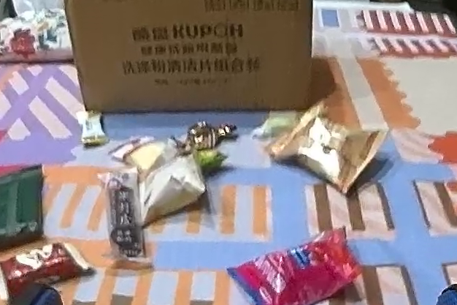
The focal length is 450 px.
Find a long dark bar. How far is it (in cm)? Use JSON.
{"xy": [125, 216], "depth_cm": 30.7}
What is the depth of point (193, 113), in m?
0.45
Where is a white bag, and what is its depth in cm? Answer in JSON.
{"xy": [174, 186], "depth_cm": 31.5}
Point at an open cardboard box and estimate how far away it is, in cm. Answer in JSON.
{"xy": [197, 39], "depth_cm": 40.7}
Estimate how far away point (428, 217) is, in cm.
31.6
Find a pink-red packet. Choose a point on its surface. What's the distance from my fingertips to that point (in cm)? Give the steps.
Where the fingertips would meet: pixel (253, 275), depth ≈ 12.9 cm
Pink-red packet: pixel (295, 271), depth ≈ 25.2 cm
Ahead = object depth - fingertip depth = 25.2 - 12.9 = 12.3 cm
Right of the fingertips ≈ 2.5 cm
Down from the fingertips ≈ 3.3 cm
Total distance = √(ahead² + right² + down²) = √(12.3² + 2.5² + 3.3²) = 13.0 cm
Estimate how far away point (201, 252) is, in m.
0.30
